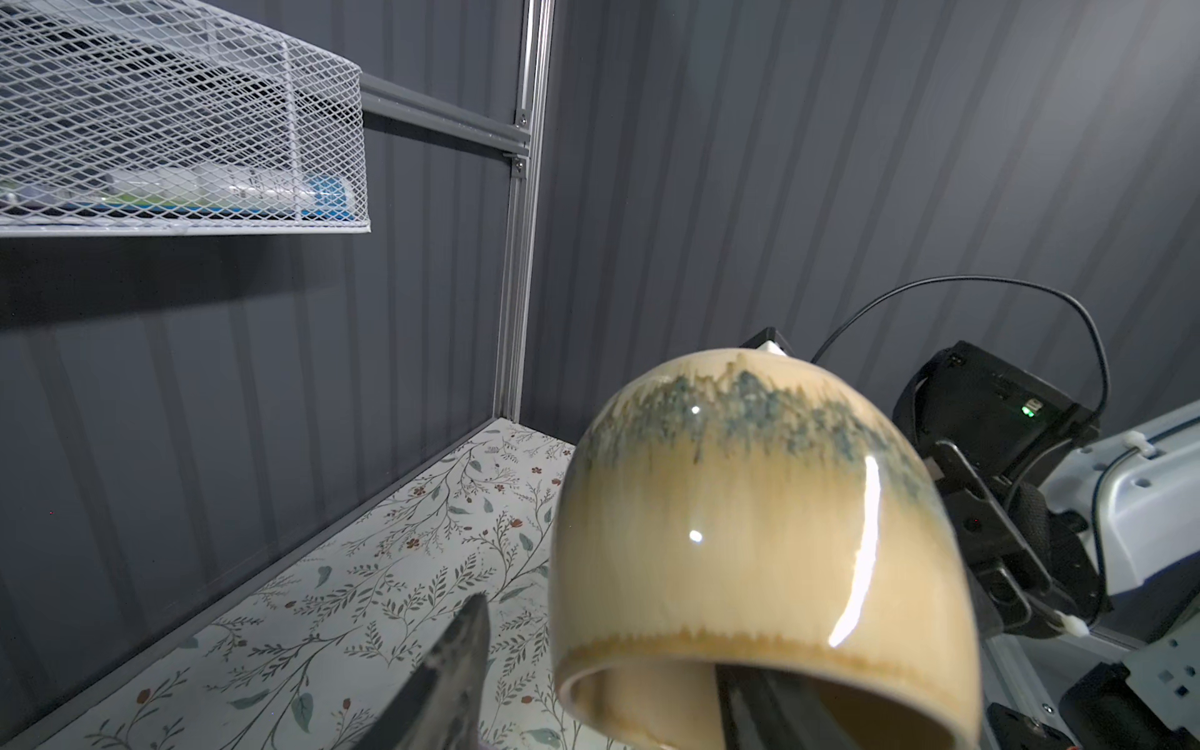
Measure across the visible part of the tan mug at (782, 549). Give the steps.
Real size ~ 8.5 cm
Edge pixels: (552, 549), (957, 549)
Size in the image = 957 - 552 = 405 px
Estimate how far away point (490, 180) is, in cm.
64.0
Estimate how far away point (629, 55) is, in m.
0.594
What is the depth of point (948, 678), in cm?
7.2
